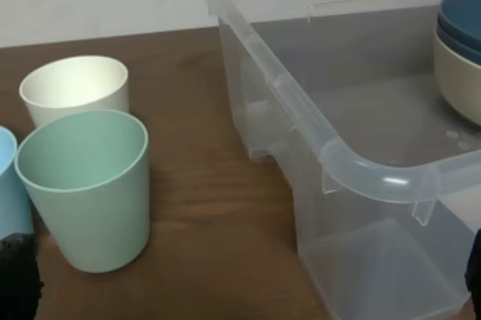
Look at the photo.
Assuming x increases rightward, does the container at [402, 176] have a smaller x-coordinate than the image's centre pixel?
1: no
2: yes
=> 1
If you kept only the pixel columns with index above width / 2, would the white cup at [79, 85] still be visible?
1: yes
2: no
=> 2
